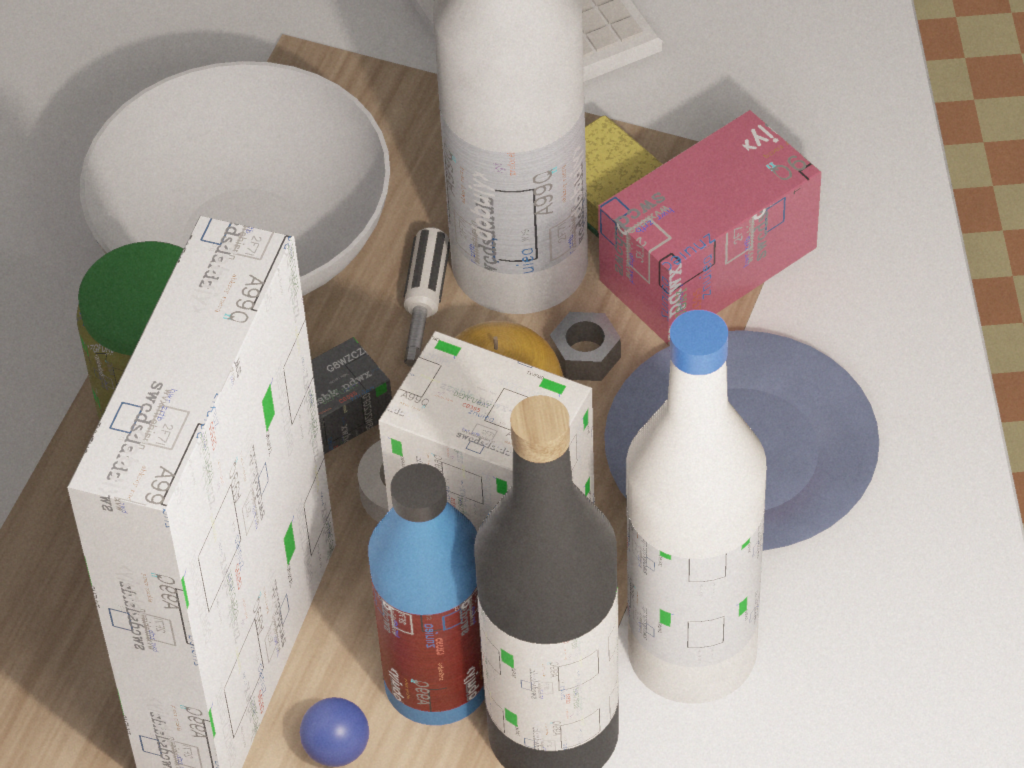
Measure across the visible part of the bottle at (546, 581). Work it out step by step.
Physical span ≈ 7.4 cm
Opposite edges: (477, 583), (616, 580)
Span in pixels = √((616 - 477)² + (583 - 580)²) = 139 px
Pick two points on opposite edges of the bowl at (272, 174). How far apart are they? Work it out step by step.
Physical span ≈ 19.3 cm
Opposite edges: (95, 137), (385, 199)
Span in pixels = √((385 - 95)² + (199 - 137)²) = 297 px
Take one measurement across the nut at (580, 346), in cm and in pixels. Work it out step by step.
Physical span ≈ 4.4 cm
Opposite edges: (550, 346), (620, 346)
Span in pixels = 620 - 550 = 70 px
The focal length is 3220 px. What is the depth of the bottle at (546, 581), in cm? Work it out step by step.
Depth = focal length · physical span / span in pixels = 3220 · 7.4 / 139 = 171.4 cm
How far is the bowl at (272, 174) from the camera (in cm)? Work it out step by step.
Depth = focal length · physical span / span in pixels = 3220 · 19.3 / 297 = 209.2 cm
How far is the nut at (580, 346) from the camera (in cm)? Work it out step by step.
Depth = focal length · physical span / span in pixels = 3220 · 4.4 / 70 = 202.4 cm
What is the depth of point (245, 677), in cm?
181.8
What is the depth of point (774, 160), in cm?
202.1
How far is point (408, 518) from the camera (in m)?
1.73
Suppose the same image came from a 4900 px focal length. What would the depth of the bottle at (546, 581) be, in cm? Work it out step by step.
Depth = focal length · physical span / span in pixels = 4900 · 7.4 / 139 = 260.9 cm
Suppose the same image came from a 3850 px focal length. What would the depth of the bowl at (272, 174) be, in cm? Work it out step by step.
Depth = focal length · physical span / span in pixels = 3850 · 19.3 / 297 = 250.2 cm
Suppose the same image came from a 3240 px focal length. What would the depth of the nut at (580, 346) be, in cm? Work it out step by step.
Depth = focal length · physical span / span in pixels = 3240 · 4.4 / 70 = 203.7 cm
